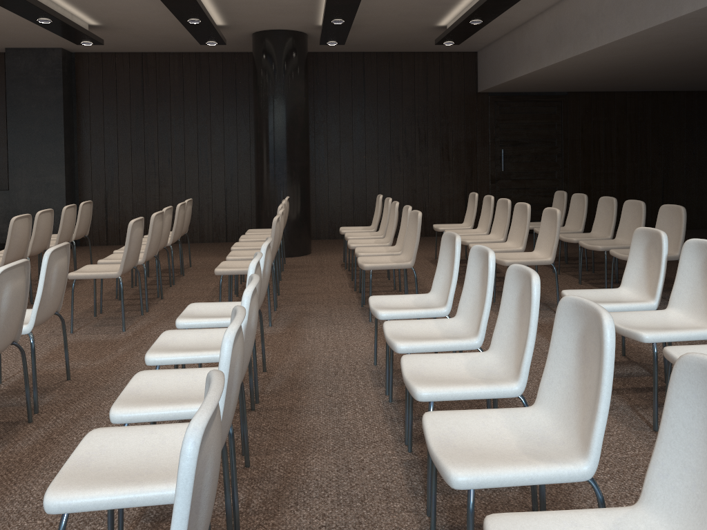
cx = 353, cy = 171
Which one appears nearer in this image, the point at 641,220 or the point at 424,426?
the point at 424,426

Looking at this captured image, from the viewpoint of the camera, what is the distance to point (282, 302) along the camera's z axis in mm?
5787

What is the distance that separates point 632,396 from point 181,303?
4.01m

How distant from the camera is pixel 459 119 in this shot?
34.0 feet

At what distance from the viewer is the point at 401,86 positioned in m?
10.3

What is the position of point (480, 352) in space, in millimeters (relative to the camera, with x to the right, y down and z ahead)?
(579, 829, 2766)

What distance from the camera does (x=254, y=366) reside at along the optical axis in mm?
3407

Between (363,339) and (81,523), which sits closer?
(81,523)

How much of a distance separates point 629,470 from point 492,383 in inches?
32.3

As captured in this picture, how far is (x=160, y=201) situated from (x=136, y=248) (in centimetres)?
508

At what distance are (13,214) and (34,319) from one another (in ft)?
22.9

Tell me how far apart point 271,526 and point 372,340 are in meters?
2.32

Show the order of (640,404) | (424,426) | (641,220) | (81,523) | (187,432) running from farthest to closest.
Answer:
(641,220) → (640,404) → (81,523) → (424,426) → (187,432)

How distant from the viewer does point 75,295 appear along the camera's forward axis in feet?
20.4

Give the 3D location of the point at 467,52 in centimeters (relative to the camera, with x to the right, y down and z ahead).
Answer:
(194, -203, 1034)

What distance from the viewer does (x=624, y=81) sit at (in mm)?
9092

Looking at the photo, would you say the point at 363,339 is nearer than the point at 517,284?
No

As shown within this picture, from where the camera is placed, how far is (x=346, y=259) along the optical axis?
323 inches

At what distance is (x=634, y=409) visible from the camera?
325 centimetres

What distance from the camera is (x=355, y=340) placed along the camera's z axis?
4.55 metres

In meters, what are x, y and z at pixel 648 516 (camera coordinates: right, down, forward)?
(0.73, 0.85, 1.50)

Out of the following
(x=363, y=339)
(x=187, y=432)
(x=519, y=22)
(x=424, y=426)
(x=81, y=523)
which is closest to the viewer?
(x=187, y=432)

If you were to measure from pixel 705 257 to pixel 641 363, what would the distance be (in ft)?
3.36
